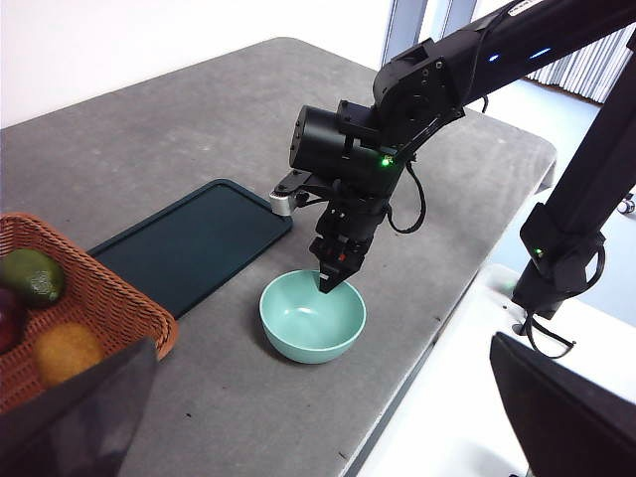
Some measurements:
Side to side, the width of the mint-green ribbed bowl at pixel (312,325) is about 4.7 in.
